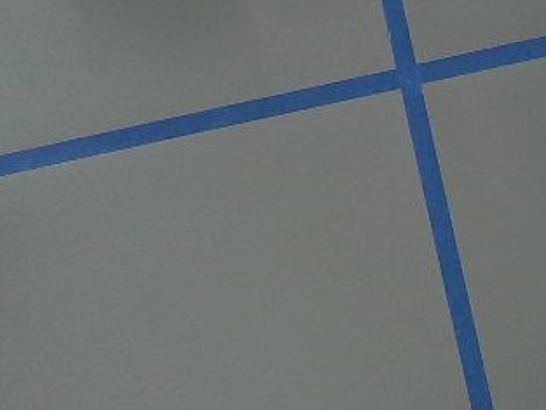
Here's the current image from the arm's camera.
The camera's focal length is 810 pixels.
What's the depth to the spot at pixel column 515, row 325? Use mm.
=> ~369 mm
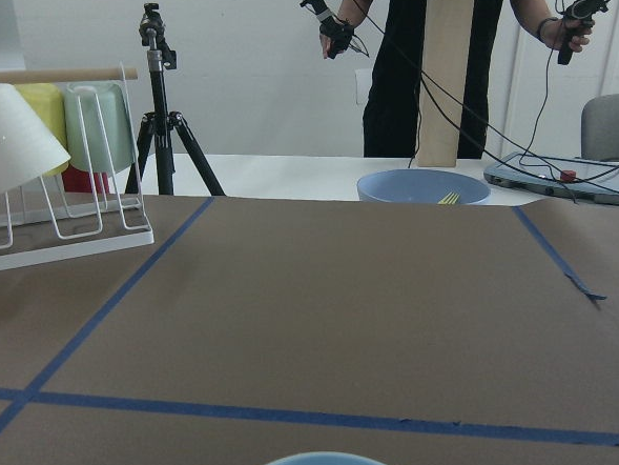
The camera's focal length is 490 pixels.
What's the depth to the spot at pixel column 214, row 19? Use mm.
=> ~2331 mm
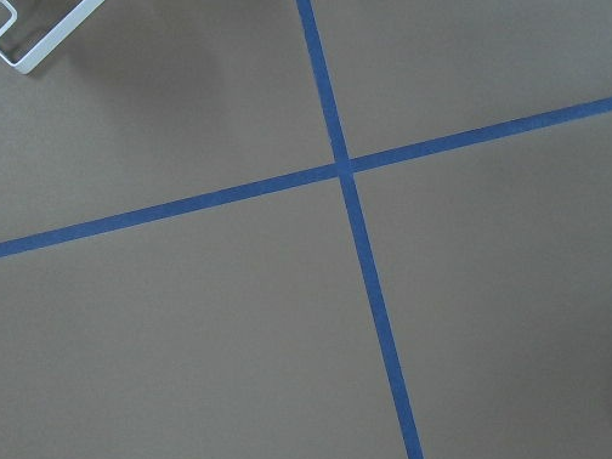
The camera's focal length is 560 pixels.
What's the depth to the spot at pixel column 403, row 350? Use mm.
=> ~376 mm
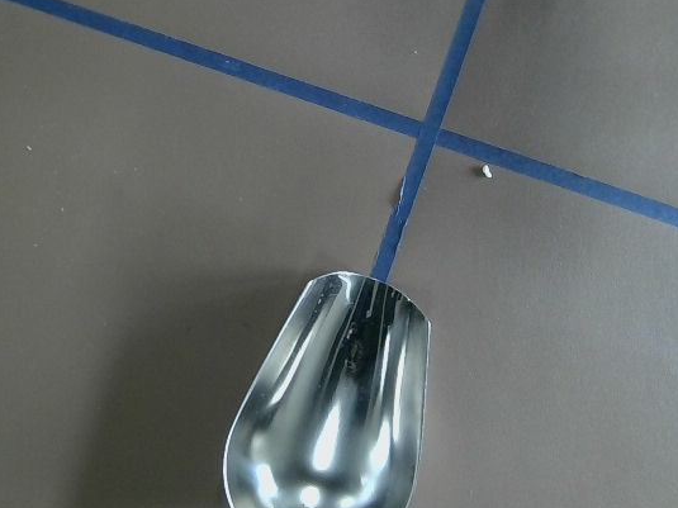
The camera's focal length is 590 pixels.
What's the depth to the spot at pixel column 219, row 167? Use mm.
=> ~337 mm
